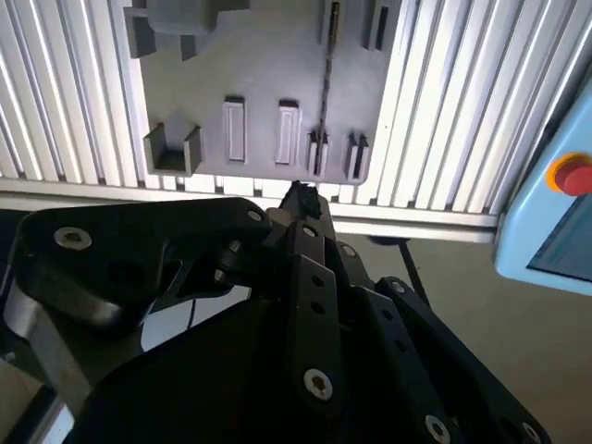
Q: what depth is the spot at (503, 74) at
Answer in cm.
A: 30.8 cm
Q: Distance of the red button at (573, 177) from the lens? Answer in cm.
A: 30.4 cm
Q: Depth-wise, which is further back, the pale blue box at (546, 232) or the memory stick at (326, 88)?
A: the pale blue box
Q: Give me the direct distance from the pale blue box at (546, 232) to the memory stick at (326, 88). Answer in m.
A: 0.257 m
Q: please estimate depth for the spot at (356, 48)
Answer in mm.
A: 293 mm
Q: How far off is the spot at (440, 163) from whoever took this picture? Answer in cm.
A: 35.6 cm
